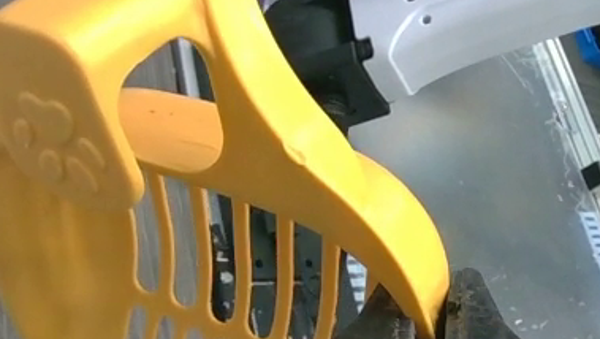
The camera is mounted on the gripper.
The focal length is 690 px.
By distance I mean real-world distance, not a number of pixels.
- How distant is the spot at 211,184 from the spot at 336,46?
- ~29.7 cm
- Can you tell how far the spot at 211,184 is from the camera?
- ~11.5 cm
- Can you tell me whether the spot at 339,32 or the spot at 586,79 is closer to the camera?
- the spot at 339,32
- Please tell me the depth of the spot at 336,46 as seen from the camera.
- ~40.1 cm
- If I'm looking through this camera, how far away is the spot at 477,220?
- ~64.1 cm
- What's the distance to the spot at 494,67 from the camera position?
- ~80.1 cm
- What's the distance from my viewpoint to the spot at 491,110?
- ~75.4 cm
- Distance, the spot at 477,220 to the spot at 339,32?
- ~30.5 cm
